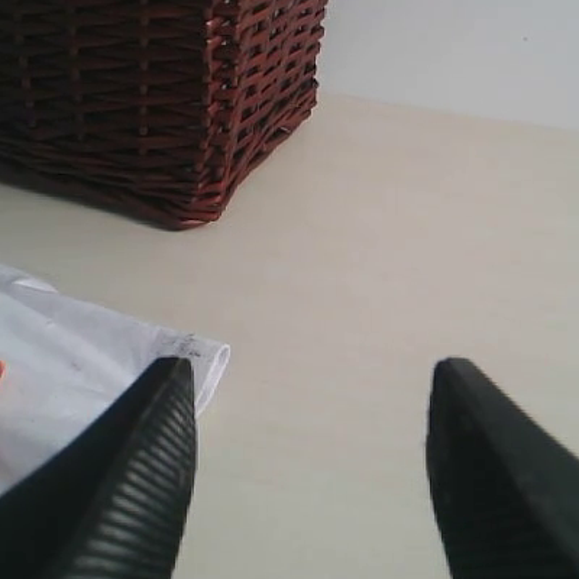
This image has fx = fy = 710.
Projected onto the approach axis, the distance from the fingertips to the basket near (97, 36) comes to 31.7 centimetres.
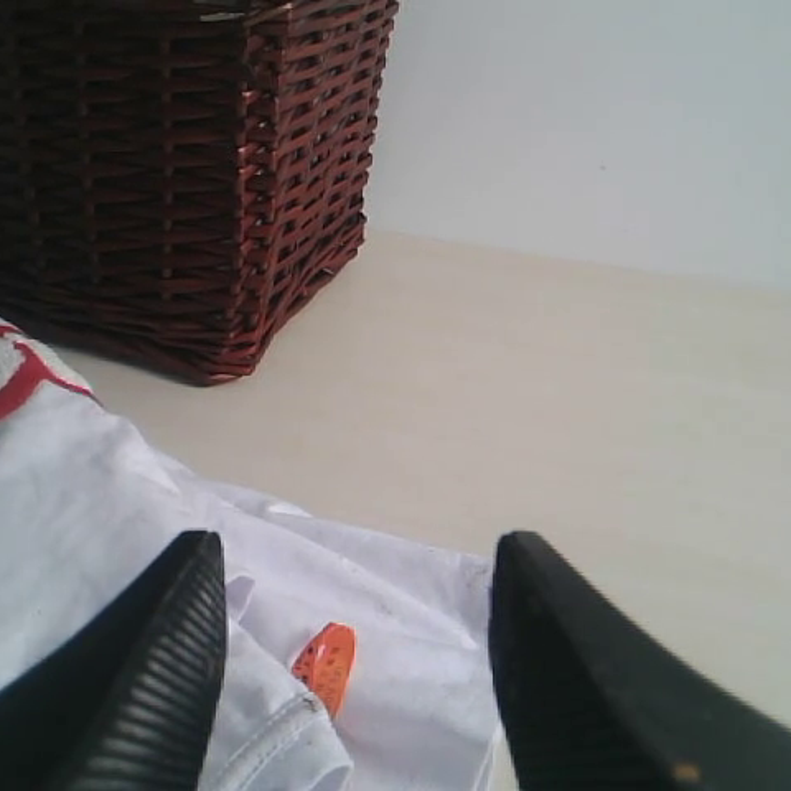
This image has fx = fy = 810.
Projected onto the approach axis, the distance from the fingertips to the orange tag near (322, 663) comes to 14.1 centimetres.
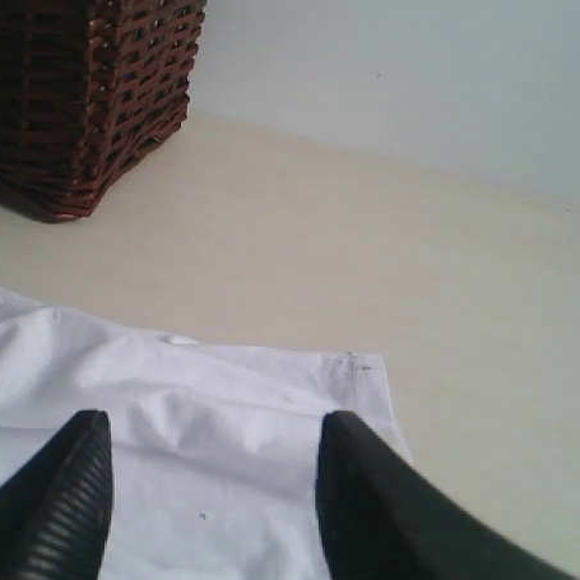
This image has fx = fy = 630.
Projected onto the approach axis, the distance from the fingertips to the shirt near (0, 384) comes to 18.4 centimetres.
